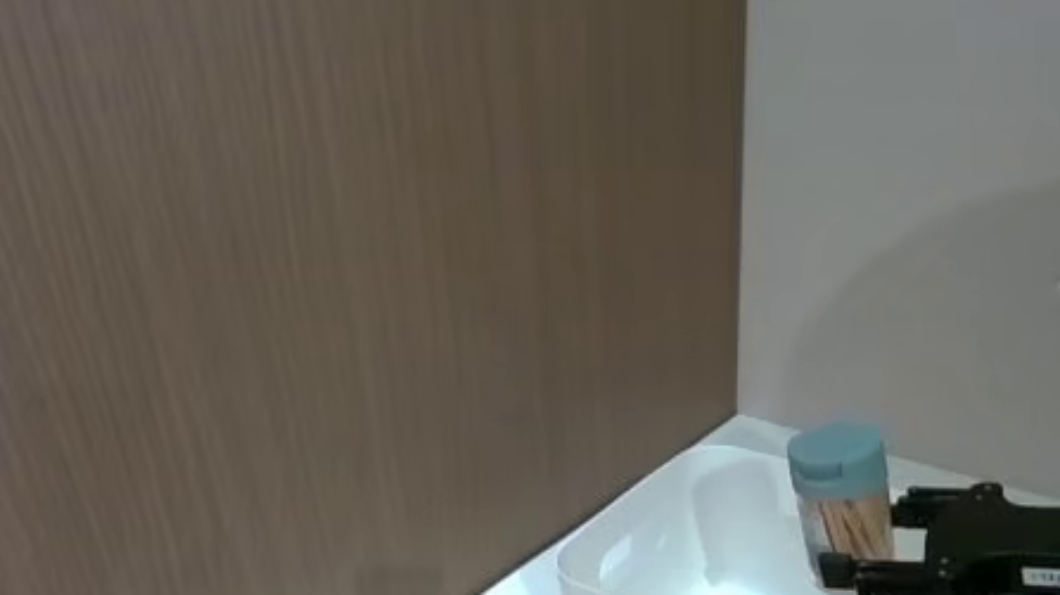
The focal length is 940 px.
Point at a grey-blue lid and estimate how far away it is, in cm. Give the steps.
Position in the image: (838, 461)
Endpoints: (791, 463), (885, 457)
Apparent size = sqrt((885 - 791)^2 + (463 - 457)^2) = 94 px
Real size: about 4.8 cm
Distance = focal length * real size / apparent size = 940 * 4.8 / 94 = 48.0 cm
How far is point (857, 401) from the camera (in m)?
0.90
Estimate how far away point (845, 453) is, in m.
0.47
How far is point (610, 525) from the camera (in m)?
0.60
